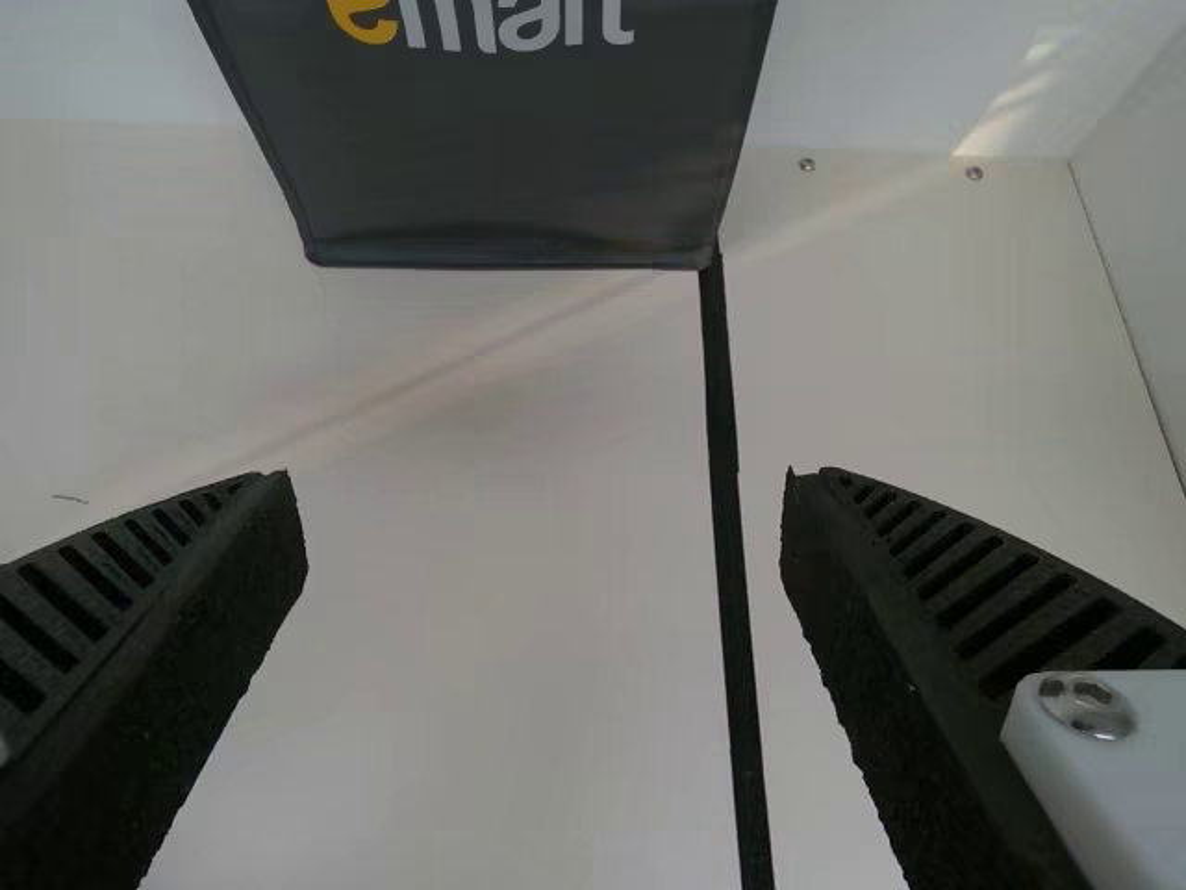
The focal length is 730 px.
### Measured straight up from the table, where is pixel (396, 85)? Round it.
roughly 0.16 metres

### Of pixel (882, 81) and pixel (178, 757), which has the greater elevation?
pixel (178, 757)

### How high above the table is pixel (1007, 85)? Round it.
roughly 0.07 metres

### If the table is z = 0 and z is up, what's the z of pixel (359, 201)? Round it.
roughly 0.06 metres

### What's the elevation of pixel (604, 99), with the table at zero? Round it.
roughly 0.15 metres

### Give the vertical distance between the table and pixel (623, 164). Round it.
roughly 0.10 metres

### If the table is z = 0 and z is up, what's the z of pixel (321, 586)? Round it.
roughly 0.00 metres

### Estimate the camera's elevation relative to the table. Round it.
roughly 0.43 metres

